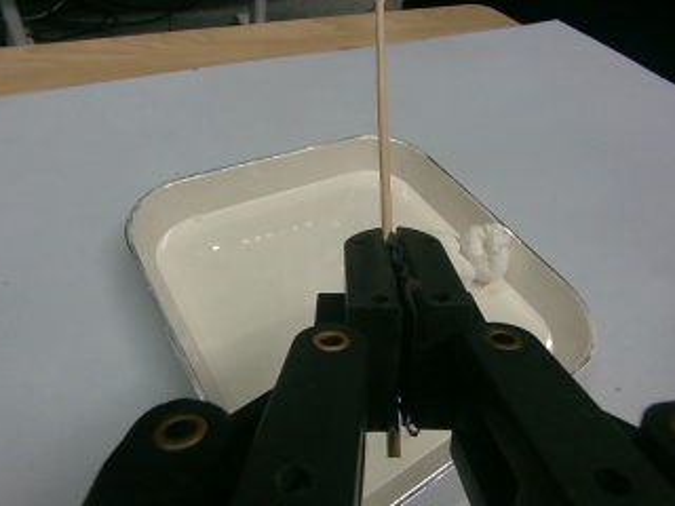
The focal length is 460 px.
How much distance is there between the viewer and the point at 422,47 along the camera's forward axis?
0.373 metres

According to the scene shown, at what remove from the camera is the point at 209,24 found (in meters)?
1.715

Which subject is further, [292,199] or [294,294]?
[292,199]

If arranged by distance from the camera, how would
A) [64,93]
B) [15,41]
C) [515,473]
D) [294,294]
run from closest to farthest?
[515,473]
[294,294]
[64,93]
[15,41]

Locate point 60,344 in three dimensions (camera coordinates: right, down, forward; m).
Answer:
(-0.096, 0.032, 0.160)

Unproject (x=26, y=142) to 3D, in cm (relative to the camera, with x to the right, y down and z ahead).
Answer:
(-15.2, -5.4, 22.5)

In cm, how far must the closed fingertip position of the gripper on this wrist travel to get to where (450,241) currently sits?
11.3

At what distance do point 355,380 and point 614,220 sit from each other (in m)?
0.253

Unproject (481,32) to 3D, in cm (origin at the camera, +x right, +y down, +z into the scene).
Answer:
(13.4, -20.4, 41.9)

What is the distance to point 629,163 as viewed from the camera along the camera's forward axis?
0.303m

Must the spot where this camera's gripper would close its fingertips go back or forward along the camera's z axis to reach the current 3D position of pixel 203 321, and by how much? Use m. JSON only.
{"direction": "forward", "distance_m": 0.060}

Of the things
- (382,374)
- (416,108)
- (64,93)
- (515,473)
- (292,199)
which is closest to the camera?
(515,473)

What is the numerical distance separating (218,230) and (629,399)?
0.185 m

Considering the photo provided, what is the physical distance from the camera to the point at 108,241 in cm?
19.3

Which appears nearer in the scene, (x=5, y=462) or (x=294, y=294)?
(x=5, y=462)

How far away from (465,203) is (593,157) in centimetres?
14.1

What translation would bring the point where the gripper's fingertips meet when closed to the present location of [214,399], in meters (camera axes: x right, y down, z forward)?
(-0.050, 0.038, 0.029)

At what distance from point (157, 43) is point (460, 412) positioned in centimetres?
36.6

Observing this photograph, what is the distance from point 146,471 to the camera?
52 millimetres

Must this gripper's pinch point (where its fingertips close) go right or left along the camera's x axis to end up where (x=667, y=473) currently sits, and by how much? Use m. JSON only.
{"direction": "right", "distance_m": 0.027}

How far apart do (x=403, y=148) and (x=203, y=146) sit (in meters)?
0.106

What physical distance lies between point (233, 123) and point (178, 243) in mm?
97

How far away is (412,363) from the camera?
0.078 meters

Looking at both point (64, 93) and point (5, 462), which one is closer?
point (5, 462)

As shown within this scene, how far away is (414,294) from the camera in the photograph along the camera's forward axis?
8.1cm

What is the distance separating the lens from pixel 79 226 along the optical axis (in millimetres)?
195

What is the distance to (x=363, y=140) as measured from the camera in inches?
9.45
